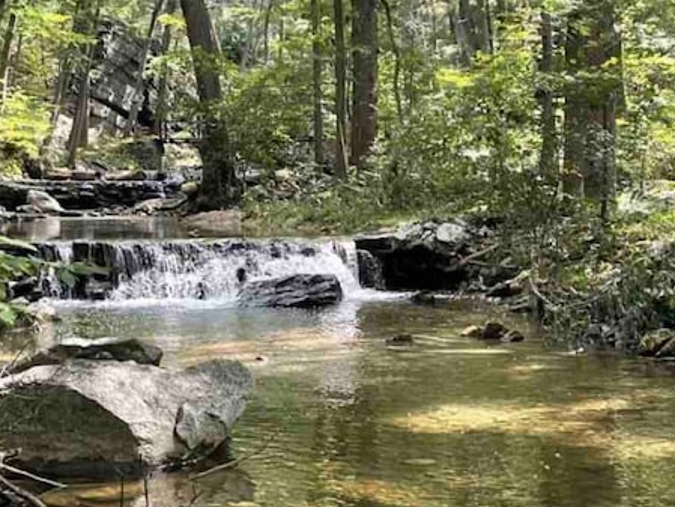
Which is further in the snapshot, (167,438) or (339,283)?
(339,283)

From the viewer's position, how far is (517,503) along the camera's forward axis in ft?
19.5

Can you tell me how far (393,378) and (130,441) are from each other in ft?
11.1

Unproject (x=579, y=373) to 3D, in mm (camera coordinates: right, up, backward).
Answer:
(1849, -916, -9582)

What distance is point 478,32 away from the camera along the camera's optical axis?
29.1 metres

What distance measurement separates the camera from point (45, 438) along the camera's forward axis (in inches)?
243

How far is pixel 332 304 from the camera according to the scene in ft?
47.0

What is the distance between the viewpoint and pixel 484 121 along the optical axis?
49.4ft

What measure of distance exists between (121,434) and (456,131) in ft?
33.0

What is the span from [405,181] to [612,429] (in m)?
11.1

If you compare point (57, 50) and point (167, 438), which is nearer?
point (167, 438)

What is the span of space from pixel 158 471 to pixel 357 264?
9876 mm

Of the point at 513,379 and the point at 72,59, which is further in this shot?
the point at 72,59

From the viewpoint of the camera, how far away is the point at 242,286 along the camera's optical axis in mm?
15161

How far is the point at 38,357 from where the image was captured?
23.1ft

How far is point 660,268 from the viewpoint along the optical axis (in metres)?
11.4

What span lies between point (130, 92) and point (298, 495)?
1444 inches

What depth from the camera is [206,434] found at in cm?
661

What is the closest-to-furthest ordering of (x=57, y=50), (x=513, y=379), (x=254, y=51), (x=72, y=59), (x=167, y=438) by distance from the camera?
1. (x=167, y=438)
2. (x=513, y=379)
3. (x=72, y=59)
4. (x=57, y=50)
5. (x=254, y=51)

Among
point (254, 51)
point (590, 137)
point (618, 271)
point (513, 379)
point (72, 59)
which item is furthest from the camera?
point (254, 51)

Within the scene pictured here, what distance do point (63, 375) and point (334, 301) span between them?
814cm

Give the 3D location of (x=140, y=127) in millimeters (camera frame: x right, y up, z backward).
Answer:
(-6838, 4378, -41884)

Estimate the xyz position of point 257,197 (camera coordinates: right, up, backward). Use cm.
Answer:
(-142, 99, -2167)
